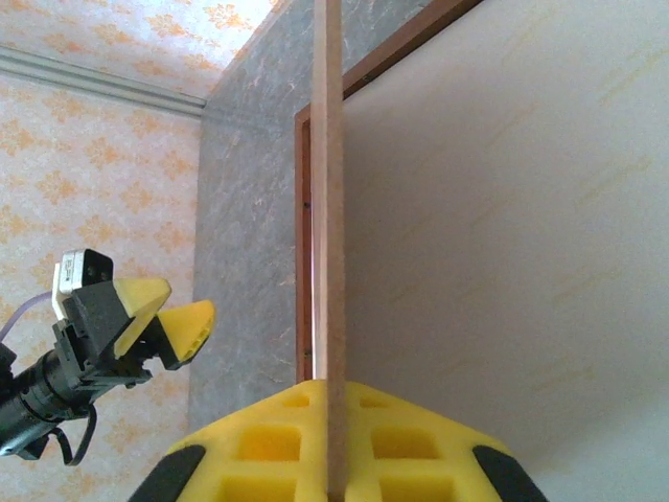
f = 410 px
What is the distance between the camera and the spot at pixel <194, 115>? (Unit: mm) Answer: 803 millimetres
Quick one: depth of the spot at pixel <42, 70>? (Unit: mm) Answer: 660 millimetres
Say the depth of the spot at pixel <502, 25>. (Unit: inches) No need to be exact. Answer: 9 inches
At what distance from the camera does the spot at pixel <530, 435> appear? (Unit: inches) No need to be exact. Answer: 8 inches
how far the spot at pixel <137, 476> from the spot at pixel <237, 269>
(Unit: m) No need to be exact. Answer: 0.48 metres
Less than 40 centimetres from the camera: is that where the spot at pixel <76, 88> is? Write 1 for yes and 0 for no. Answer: 0
